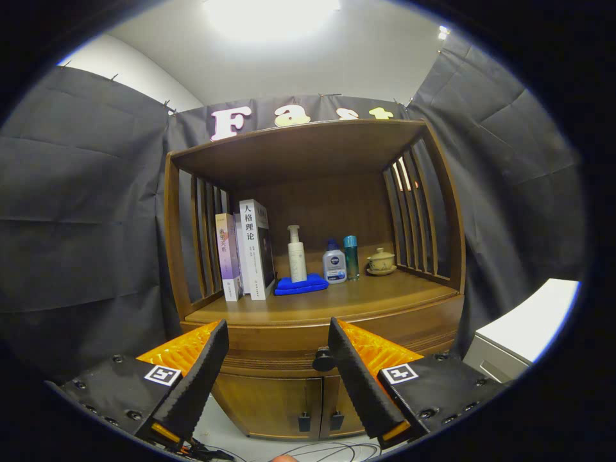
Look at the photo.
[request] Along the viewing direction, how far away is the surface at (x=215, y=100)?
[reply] 165.9 centimeters
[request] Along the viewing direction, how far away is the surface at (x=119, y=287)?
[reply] 56.1 centimeters
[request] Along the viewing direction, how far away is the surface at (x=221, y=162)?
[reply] 44.0 centimeters
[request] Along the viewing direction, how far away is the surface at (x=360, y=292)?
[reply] 44.8 centimeters
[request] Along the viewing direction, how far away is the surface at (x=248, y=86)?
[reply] 166.3 centimeters
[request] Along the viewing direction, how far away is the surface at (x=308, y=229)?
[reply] 67.2 centimeters
